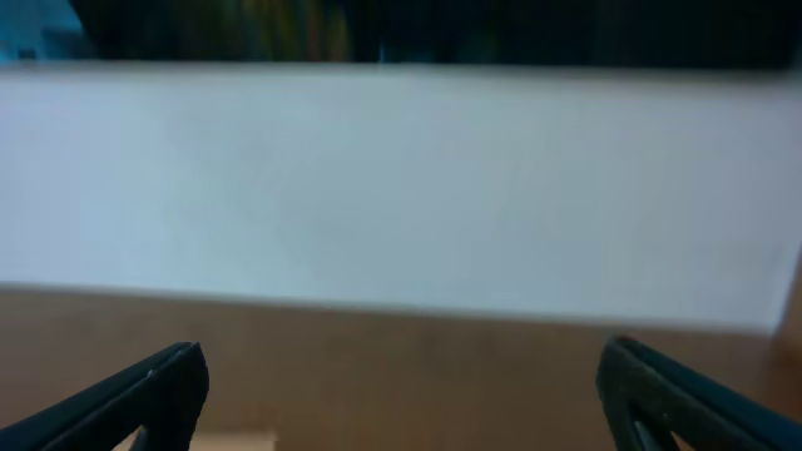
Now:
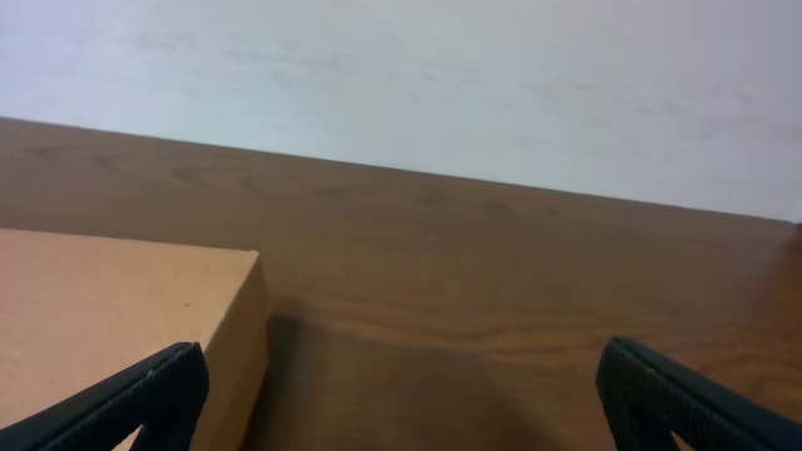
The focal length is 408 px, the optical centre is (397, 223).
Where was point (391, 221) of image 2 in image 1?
[391, 362]
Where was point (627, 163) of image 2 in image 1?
[601, 283]
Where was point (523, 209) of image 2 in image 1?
[512, 337]
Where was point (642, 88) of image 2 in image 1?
[600, 220]
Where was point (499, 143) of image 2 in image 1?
[483, 275]
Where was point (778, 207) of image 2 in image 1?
[750, 312]
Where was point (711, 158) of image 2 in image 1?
[675, 273]
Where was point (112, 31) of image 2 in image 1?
[143, 207]
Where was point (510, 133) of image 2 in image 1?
[492, 266]
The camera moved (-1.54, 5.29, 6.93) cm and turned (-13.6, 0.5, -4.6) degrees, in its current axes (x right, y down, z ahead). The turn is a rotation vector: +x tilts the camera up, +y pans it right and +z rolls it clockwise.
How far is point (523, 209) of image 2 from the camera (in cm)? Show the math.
Same point in image 1: (512, 337)
Lens distortion: small
Corrected for the turn = (512, 337) rotated by (13.6, -0.5, 4.6) degrees = (498, 246)
Shift in y = 246 - 209 = 37 px
Pixels from centre = 246 - 223 = 23 px
Depth = (focal length · move down - pixels from centre · move ahead) / shift = (408 · 5.29 - 23 · 6.93) / 37 = (2158.32 - 159.39) / 37 = 1998.93 / 37 = 54.0 cm
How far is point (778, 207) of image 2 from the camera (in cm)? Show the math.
Same point in image 1: (750, 312)
Lens distortion: small
Corrected for the turn = (750, 312) rotated by (13.6, -0.5, 4.6) degrees = (729, 240)
Shift in x = 729 - 778 = -49 px
Pixels from centre = 729 - 397 = 332 px
Depth = (focal length · move right - pixels from centre · move ahead) / shift = (408 · (-1.54) - 332 · 6.93) / (-49) = (-628.32 - 2300.76) / (-49) = -2929.08 / (-49) = 59.8 cm
